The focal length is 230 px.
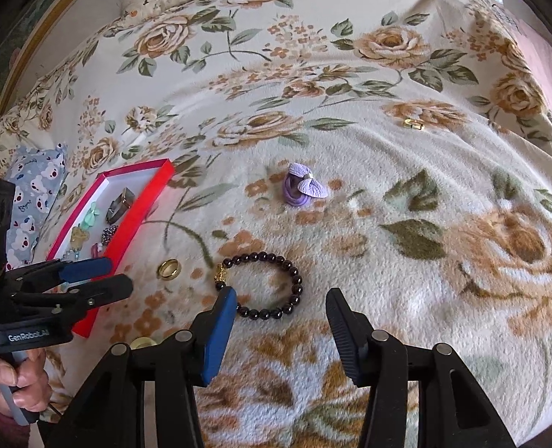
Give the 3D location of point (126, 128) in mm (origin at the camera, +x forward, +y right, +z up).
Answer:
(493, -414, 268)

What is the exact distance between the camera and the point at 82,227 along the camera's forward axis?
0.918 feet

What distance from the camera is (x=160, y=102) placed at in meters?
0.478

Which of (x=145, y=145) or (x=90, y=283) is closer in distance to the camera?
(x=90, y=283)

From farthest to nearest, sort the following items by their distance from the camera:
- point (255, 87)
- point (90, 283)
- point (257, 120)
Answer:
point (255, 87)
point (257, 120)
point (90, 283)

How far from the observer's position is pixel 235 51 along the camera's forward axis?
421 mm

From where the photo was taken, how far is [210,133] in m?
0.366

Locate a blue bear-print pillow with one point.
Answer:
(33, 187)

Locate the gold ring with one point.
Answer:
(169, 269)

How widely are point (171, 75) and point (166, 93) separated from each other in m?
0.049

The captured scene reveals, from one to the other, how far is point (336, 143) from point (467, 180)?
6.04 inches

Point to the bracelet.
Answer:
(271, 287)

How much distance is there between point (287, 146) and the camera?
270 millimetres

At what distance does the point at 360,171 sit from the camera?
0.208 metres

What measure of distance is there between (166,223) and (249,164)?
122 millimetres

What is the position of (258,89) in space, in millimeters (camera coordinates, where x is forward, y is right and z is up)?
(435, -39, 294)

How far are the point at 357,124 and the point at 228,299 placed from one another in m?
0.268

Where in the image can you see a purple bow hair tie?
[304,187]

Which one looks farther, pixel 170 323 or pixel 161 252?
pixel 161 252

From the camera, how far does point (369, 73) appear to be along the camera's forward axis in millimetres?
376

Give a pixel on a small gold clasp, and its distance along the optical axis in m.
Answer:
(414, 124), 0.243 m

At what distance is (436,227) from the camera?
14.5 centimetres
